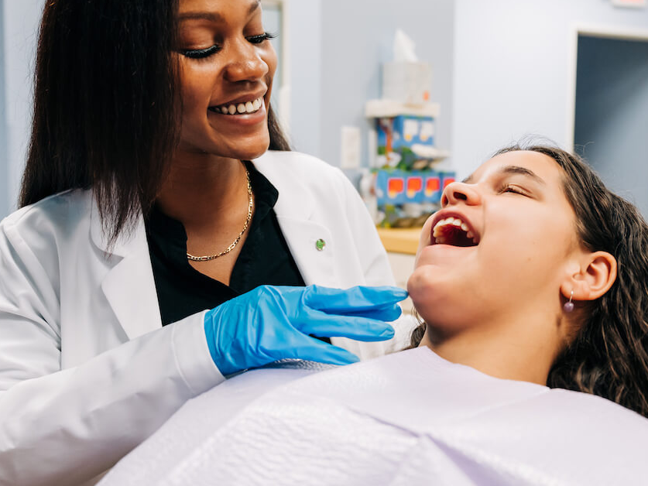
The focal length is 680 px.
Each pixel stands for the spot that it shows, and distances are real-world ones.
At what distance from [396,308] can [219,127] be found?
0.37 metres

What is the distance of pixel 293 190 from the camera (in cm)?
126

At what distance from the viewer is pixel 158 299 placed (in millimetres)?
1083

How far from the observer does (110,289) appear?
3.39 feet

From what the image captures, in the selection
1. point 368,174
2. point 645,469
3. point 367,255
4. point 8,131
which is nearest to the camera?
point 645,469

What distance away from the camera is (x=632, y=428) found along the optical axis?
0.76 meters

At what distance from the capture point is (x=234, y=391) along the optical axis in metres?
0.83

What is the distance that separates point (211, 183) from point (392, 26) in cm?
170

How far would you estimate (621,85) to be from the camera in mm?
5692

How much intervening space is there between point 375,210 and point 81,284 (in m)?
1.60

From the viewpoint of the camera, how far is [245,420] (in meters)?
0.77

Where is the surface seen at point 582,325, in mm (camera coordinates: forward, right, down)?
(1050, 405, 129)

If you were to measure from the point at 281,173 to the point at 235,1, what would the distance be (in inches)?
14.6

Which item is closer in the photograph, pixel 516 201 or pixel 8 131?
pixel 516 201

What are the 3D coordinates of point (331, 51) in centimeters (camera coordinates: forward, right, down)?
(251, 3, -71)

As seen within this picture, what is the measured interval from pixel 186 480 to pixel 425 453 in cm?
25

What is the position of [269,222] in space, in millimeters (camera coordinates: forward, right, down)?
(1229, -99, -37)

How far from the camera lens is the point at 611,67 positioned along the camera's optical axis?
581cm

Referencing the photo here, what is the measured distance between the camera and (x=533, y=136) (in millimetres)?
1189

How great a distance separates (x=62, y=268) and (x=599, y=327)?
2.69 feet

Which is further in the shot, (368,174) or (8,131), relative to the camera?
(8,131)

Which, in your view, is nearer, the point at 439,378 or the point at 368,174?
the point at 439,378

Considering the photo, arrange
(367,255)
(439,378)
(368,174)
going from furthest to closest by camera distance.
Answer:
(368,174), (367,255), (439,378)
